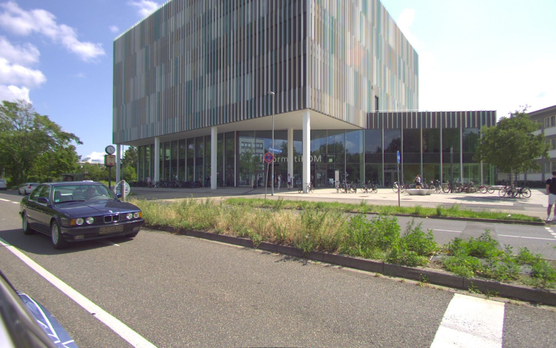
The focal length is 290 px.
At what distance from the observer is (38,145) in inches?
2066

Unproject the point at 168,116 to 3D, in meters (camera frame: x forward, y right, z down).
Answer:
(43.53, -15.93, -8.28)

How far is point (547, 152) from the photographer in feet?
57.9

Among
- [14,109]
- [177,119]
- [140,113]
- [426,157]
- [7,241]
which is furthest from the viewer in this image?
[14,109]

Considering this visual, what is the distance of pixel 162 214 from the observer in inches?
337

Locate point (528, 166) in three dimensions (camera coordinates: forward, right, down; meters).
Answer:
(19.55, 17.25, -0.44)

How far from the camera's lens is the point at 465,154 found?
38.1 m

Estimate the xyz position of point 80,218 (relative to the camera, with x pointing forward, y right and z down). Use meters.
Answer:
(6.52, -4.35, 1.00)

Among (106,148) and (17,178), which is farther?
(17,178)

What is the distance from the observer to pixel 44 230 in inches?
262

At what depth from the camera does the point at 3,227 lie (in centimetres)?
905

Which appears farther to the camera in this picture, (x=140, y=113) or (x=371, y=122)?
(x=140, y=113)

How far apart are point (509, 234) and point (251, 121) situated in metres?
28.3

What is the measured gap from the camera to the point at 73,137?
187ft

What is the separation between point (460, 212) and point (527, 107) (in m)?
13.6

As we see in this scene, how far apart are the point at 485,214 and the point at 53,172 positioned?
270 feet

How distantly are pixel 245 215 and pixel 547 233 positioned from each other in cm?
866

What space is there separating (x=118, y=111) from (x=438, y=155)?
5456cm

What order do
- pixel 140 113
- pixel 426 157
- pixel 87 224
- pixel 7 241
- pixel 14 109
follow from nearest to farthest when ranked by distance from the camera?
1. pixel 87 224
2. pixel 7 241
3. pixel 426 157
4. pixel 140 113
5. pixel 14 109

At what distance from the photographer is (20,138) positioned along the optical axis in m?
53.9

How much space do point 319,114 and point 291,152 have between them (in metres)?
9.50

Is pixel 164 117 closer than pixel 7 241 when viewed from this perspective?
No

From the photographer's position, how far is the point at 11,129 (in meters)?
54.3
